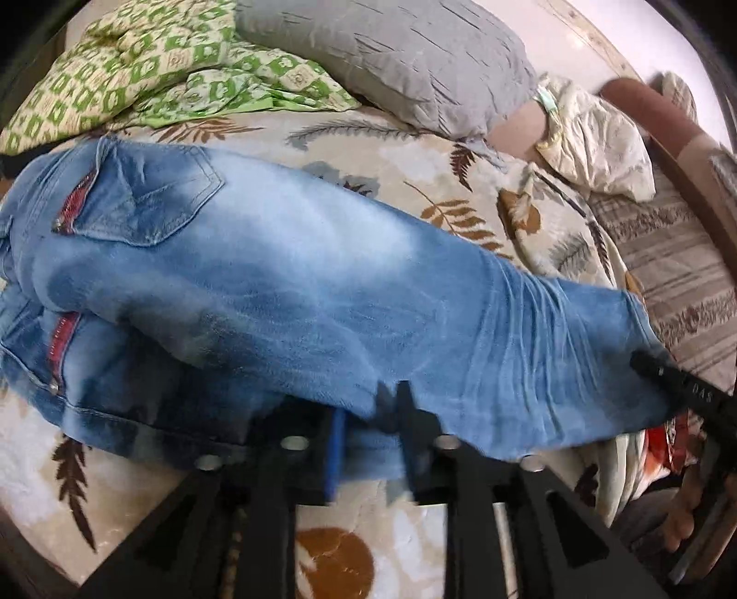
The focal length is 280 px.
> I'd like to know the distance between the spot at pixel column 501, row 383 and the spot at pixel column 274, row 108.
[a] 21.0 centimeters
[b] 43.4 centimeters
[b]
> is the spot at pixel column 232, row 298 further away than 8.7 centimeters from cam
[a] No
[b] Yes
[b]
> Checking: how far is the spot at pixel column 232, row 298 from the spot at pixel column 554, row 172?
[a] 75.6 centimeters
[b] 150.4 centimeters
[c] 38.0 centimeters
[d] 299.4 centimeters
[a]
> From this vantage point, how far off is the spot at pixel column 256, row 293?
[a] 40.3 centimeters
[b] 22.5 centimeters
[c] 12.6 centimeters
[c]
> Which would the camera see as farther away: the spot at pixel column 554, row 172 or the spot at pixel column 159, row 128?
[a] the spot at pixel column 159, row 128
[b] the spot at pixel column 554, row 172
[b]
